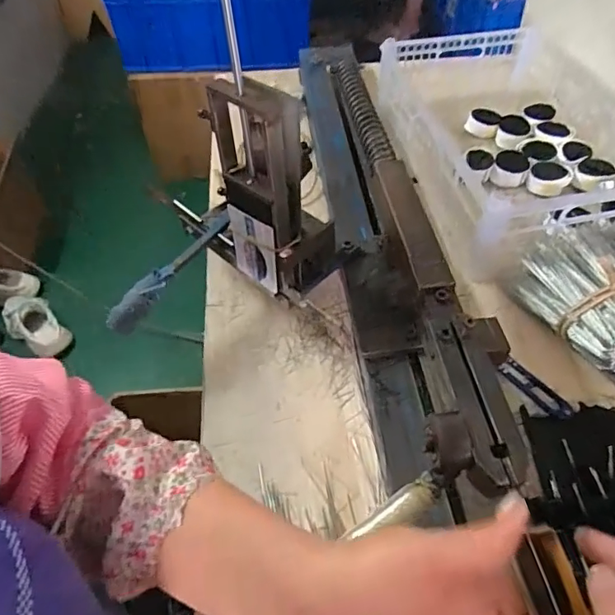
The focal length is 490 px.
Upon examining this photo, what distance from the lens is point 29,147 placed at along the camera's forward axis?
165.7cm

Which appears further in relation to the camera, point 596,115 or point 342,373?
point 596,115

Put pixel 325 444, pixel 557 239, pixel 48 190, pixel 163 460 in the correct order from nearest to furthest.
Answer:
1. pixel 163 460
2. pixel 325 444
3. pixel 557 239
4. pixel 48 190

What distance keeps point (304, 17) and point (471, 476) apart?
151.7 centimetres

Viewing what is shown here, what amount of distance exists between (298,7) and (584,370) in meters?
1.346

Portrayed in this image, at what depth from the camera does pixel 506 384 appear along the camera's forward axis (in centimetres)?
48.2

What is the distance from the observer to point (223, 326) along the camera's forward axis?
0.542m

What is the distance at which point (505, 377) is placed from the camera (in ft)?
1.596

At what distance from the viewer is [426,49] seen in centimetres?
70.3

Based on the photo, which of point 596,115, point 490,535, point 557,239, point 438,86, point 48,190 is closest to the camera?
point 490,535

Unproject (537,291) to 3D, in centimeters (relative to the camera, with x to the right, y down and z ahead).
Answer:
(25.2, -1.8, 52.1)

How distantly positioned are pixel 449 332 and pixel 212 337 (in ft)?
0.920

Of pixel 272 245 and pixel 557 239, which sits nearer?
pixel 272 245

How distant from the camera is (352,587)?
24.1 centimetres

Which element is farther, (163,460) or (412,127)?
(412,127)

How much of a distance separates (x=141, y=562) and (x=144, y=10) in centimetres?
148.4

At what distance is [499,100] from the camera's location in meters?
0.764

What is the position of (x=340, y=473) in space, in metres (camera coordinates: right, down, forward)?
(0.030, 0.148, 0.455)

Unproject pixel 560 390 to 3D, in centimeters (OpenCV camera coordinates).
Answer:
(25.3, 8.1, 48.5)

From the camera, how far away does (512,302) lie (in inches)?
21.39

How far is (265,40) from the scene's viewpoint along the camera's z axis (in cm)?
155.3

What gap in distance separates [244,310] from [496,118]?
0.478 meters

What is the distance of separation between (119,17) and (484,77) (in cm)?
112.2
